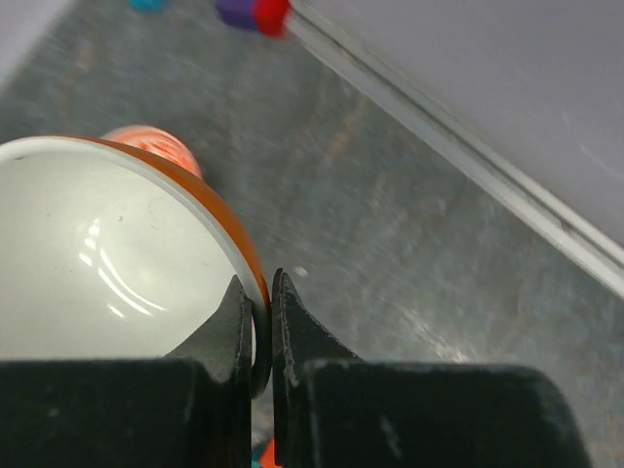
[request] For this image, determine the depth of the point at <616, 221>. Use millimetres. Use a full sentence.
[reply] The point at <616, 221> lies at roughly 305 mm from the camera.
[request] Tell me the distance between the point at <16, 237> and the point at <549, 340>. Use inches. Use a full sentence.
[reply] The Euclidean distance from the point at <16, 237> to the point at <549, 340> measures 13.7 in.
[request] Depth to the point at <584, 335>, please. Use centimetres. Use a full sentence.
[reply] From the viewpoint of this photo, the point at <584, 335> is 32.9 cm away.
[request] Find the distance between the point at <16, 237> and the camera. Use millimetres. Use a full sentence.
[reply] The point at <16, 237> has a depth from the camera of 143 mm.
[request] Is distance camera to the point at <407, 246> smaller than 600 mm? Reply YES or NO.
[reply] YES
